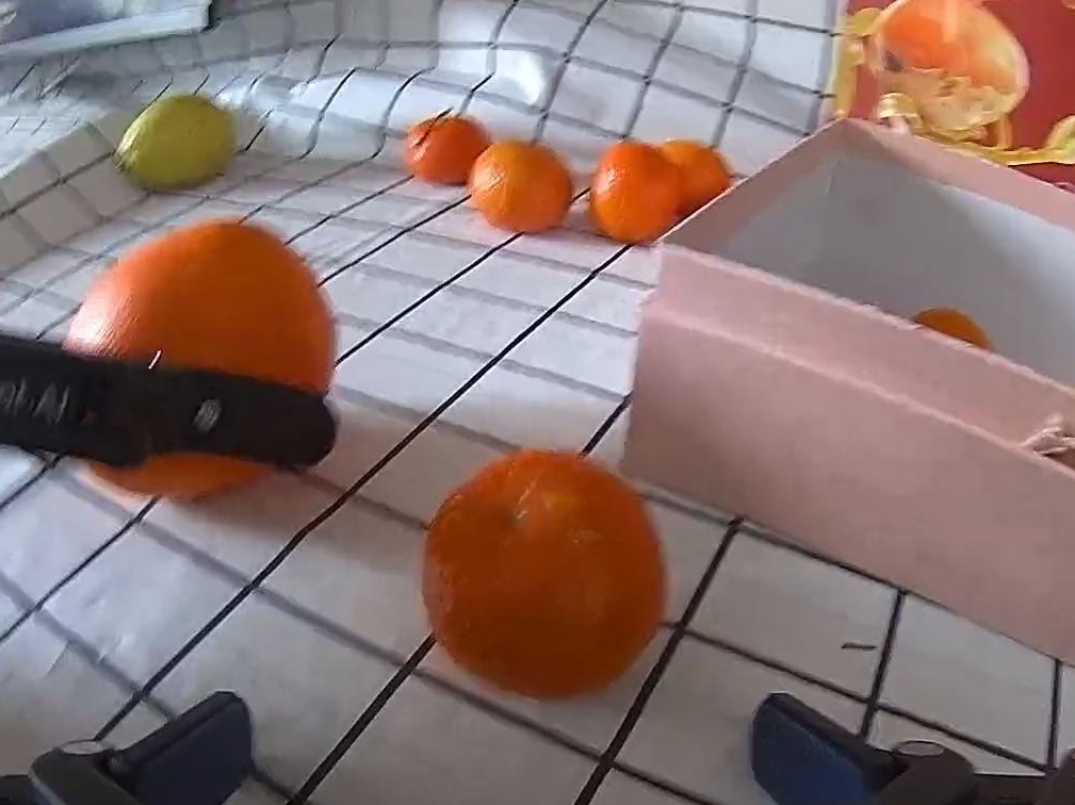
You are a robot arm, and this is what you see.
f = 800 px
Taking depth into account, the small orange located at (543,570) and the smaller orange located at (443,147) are 31.0 cm apart.
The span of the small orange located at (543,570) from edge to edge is 4.5 cm.
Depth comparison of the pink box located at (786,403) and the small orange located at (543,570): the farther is the pink box.
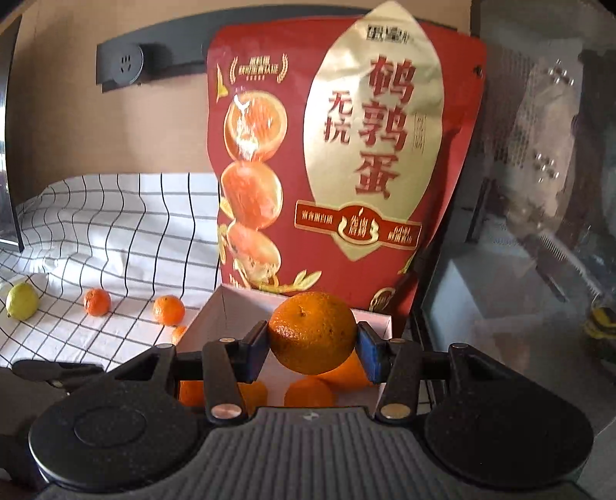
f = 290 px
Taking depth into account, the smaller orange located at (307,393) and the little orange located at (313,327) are 14.1 cm apart.
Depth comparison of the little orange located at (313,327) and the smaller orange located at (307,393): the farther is the smaller orange.
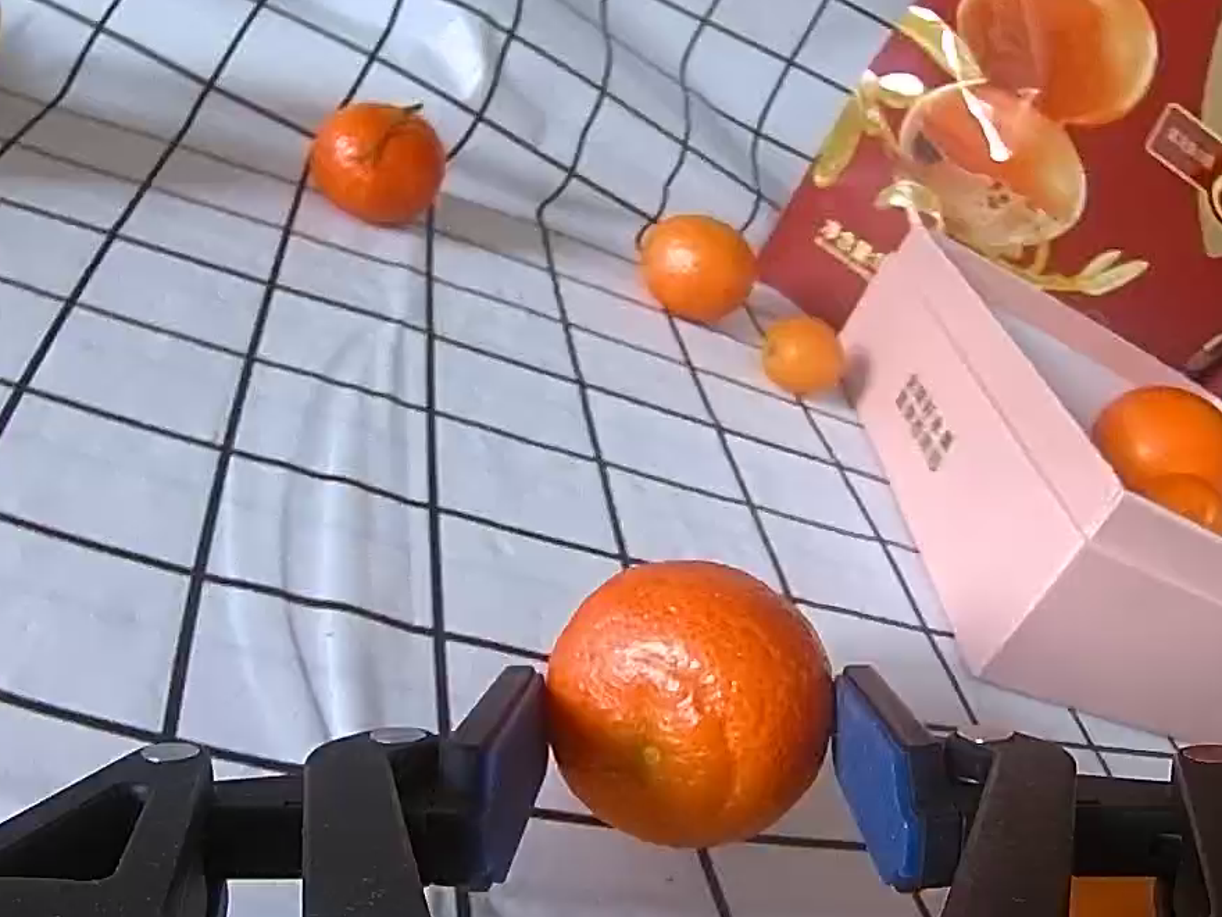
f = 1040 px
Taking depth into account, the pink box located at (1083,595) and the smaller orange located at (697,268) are 18.3 cm apart.
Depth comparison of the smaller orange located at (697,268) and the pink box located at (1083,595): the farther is the smaller orange.
